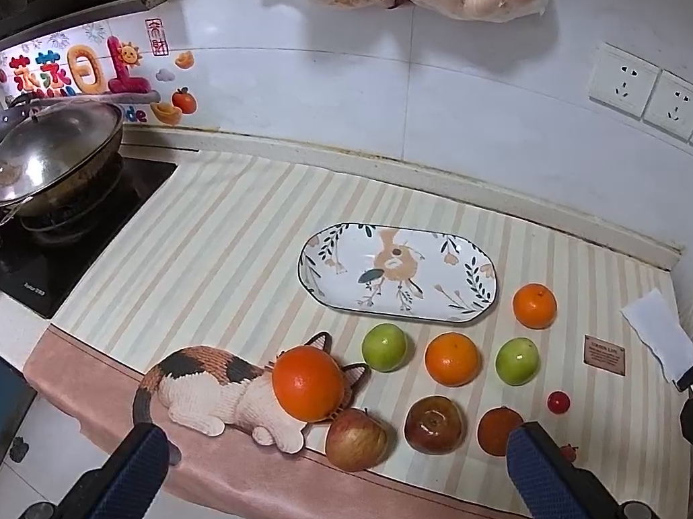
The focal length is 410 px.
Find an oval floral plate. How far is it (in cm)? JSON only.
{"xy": [468, 292], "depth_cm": 53.8}
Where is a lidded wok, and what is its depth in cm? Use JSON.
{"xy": [50, 161], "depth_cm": 51.2}
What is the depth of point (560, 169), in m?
0.570
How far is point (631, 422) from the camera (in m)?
0.404
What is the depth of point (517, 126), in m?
0.552
